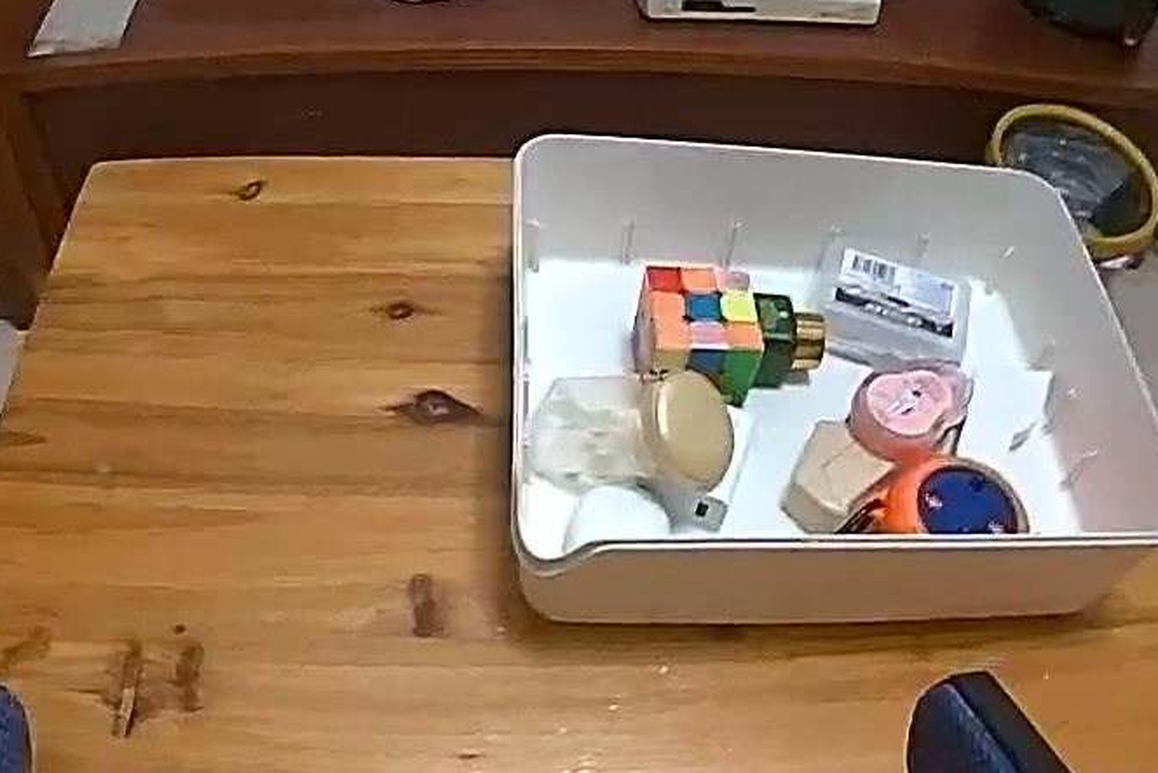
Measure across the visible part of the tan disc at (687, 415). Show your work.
Real size ≈ 5.3 cm
Edge pixels: (687, 370), (687, 487)
Size in pixels = 487 - 370 = 117 px
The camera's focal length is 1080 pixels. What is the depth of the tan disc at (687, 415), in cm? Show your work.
Distance = focal length * real size / size in pixels = 1080 * 5.3 / 117 = 48.9 cm
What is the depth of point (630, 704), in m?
0.443
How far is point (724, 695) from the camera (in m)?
0.444
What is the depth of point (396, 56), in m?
1.238
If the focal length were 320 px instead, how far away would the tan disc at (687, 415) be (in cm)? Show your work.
Distance = focal length * real size / size in pixels = 320 * 5.3 / 117 = 14.5 cm
